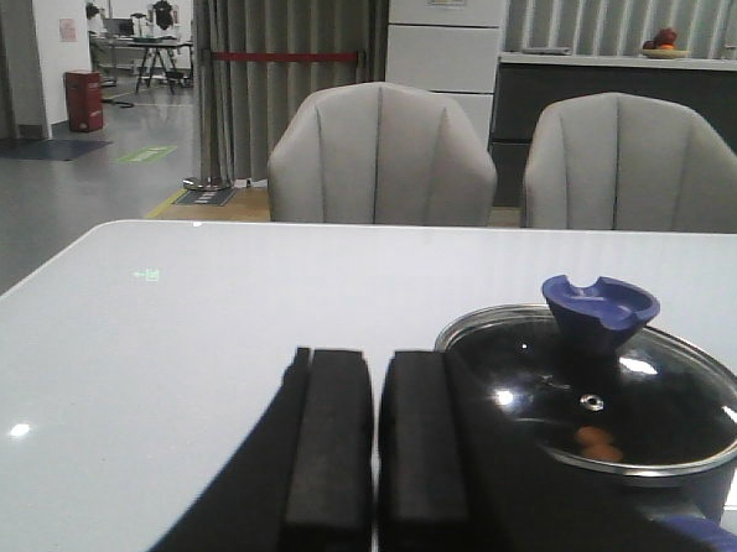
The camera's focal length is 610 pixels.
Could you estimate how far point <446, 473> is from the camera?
3.5 inches.
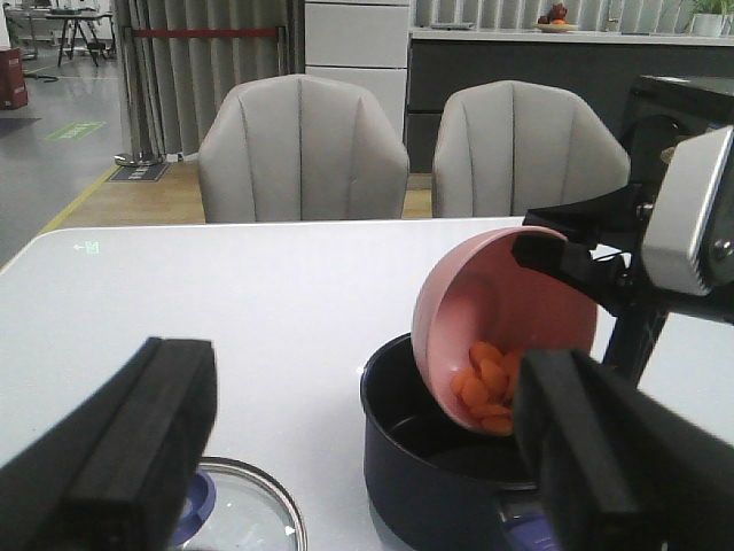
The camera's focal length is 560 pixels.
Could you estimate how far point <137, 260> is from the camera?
30.4 inches.
